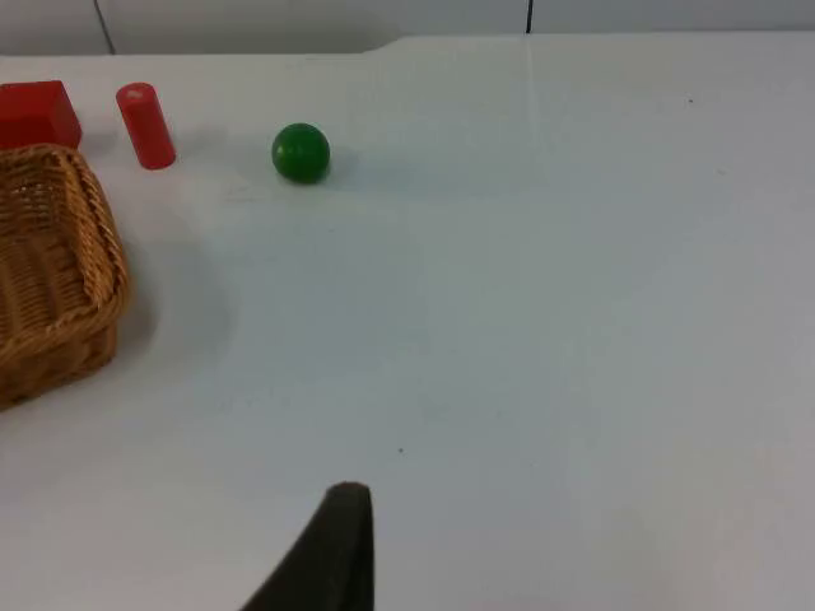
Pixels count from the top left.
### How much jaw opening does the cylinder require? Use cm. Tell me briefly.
About 2.9 centimetres across.

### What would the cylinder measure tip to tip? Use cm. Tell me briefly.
About 6.7 centimetres, I think.

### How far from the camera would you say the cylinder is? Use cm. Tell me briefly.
Approximately 59.0 centimetres.

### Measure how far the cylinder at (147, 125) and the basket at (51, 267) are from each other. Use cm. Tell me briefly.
It's about 14.1 centimetres.

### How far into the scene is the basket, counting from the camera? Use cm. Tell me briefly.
The camera is 51.4 centimetres from the basket.

